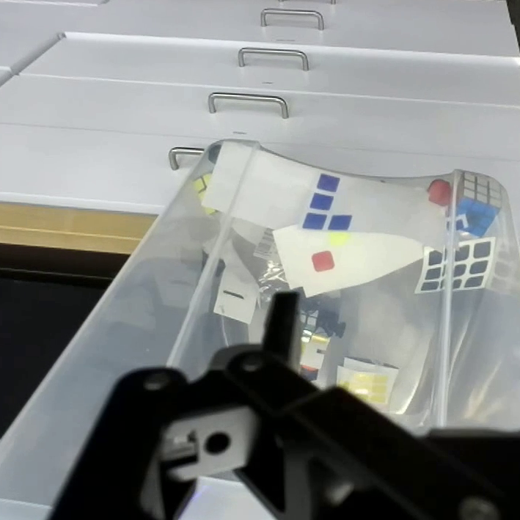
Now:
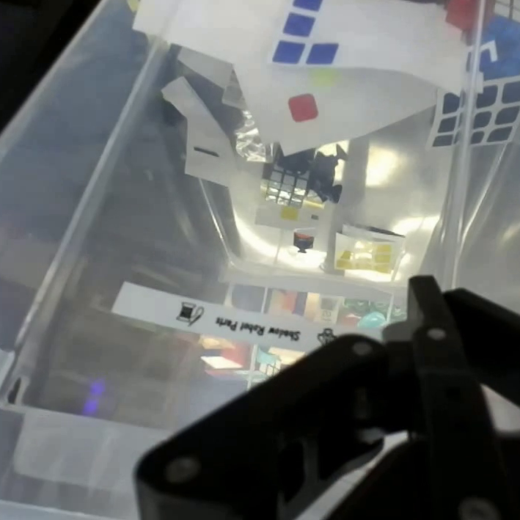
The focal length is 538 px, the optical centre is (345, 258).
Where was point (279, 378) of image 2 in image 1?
on the gripper
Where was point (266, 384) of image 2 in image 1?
on the gripper
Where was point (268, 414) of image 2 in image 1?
on the gripper
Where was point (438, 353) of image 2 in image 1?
on the gripper
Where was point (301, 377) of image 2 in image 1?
on the gripper
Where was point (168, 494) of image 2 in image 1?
on the gripper
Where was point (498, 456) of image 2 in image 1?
on the gripper
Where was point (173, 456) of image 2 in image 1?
on the gripper
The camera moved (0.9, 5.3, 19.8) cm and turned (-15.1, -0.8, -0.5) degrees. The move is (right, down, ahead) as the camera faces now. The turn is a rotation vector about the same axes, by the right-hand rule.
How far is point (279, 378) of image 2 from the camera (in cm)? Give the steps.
In image 1: it moves with the camera, so can't triangulate
Depth by eye ~ 10.9 cm
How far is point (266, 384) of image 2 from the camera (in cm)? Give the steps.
In image 1: it moves with the camera, so can't triangulate
Depth by eye ~ 10.7 cm
